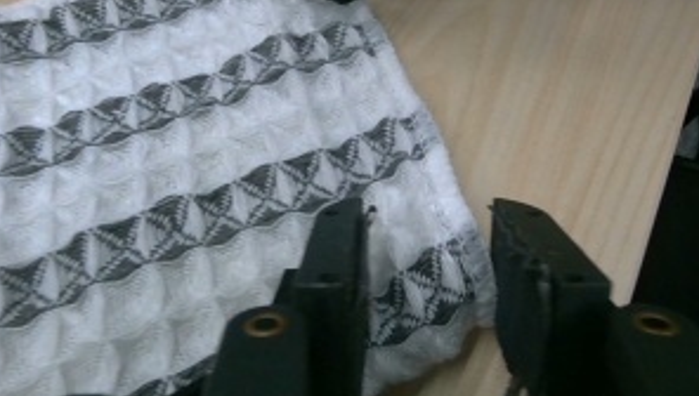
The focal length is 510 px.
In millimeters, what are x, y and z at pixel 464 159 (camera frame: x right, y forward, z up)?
(28, 125, 10)

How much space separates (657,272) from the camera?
24.4 cm

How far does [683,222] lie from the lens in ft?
0.848

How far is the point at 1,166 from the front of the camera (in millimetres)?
123

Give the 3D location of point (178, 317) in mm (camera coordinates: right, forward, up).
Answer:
(-33, 103, -23)

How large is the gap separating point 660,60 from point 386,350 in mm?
111

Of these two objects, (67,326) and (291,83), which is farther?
(291,83)

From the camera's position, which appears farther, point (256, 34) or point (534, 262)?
point (256, 34)

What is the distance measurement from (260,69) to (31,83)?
0.189 feet

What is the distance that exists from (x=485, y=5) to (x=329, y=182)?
77 mm

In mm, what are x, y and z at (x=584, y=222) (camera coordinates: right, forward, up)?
(55, 115, -6)

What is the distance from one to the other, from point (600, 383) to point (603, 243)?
5.6 centimetres

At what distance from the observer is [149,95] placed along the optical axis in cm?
13.1

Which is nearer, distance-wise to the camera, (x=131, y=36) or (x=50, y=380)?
(x=50, y=380)

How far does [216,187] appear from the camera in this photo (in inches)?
4.59

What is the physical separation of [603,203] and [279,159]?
77mm

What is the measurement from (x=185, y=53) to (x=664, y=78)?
128 millimetres

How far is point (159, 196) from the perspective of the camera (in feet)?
0.381

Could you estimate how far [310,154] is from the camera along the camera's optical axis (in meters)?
0.119

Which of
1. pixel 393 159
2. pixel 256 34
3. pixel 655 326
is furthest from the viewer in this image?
pixel 256 34

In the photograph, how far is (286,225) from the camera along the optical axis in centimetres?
11.0

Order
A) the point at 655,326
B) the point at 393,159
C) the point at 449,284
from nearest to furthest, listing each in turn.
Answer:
1. the point at 655,326
2. the point at 449,284
3. the point at 393,159

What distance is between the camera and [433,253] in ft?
0.299
